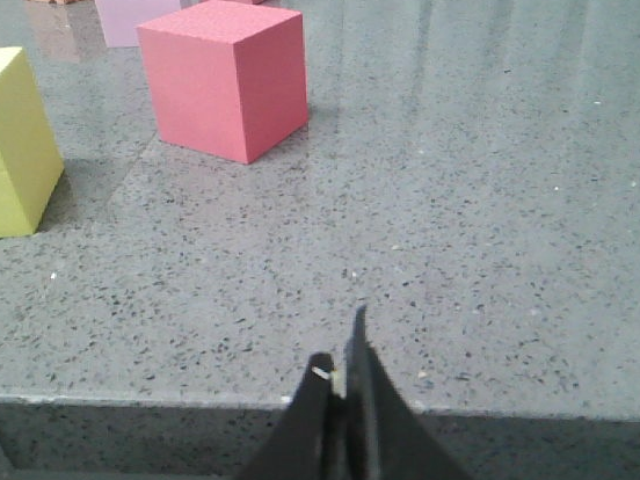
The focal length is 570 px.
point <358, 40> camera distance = 46.3 cm
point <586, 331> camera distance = 19.2 cm
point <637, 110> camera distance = 33.5 cm
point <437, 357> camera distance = 18.4 cm
